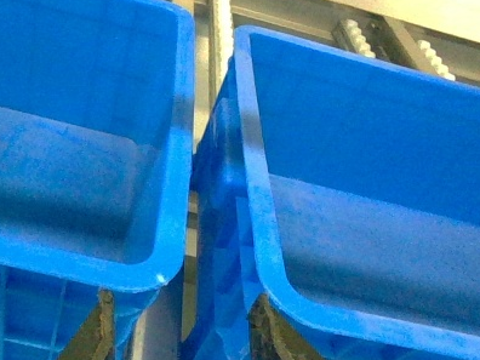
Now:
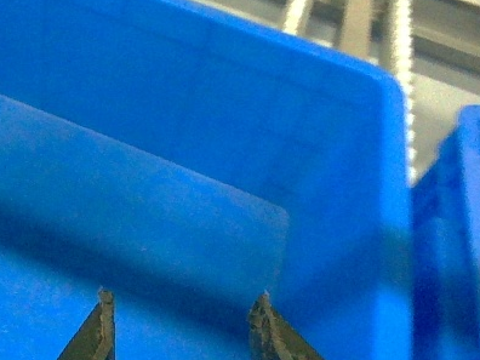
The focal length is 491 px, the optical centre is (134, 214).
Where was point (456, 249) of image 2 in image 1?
[233, 112]
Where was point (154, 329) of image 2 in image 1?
[28, 240]
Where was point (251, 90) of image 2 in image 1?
[81, 35]
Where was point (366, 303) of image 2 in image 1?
[164, 144]
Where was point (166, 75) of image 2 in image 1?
[9, 32]
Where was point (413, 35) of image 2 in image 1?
[232, 12]
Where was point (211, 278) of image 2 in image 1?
[74, 197]
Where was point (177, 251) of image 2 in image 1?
[43, 181]
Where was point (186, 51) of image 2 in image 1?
[21, 7]
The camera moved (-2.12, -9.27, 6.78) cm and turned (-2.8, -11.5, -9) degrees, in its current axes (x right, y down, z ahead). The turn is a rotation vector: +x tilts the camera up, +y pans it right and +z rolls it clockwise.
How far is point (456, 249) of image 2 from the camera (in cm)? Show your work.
Same point in image 1: (233, 112)
Lens distortion: small
Corrected for the turn = (233, 112) rotated by (2.8, 11.5, 9) degrees = (361, 105)
Parallax in y = 105 - 249 = -144 px
Pixels from centre = 105 - 214 = -109 px
Depth = (focal length · move down - pixels from centre · move ahead) / parallax = (491 · (-9.27) - (-109) · 6.78) / (-144) = (-4551.57 - (-739.02)) / (-144) = -3812.55 / (-144) = 26.5 cm
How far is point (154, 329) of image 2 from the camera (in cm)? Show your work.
Same point in image 1: (28, 240)
Lens distortion: small
Corrected for the turn = (28, 240) rotated by (2.8, 11.5, 9) degrees = (127, 207)
Parallax in y = 207 - 329 = -122 px
Pixels from centre = 207 - 214 = -7 px
Depth = (focal length · move down - pixels from centre · move ahead) / parallax = (491 · (-9.27) - (-7) · 6.78) / (-122) = (-4551.57 - (-47.46)) / (-122) = -4504.11 / (-122) = 36.9 cm
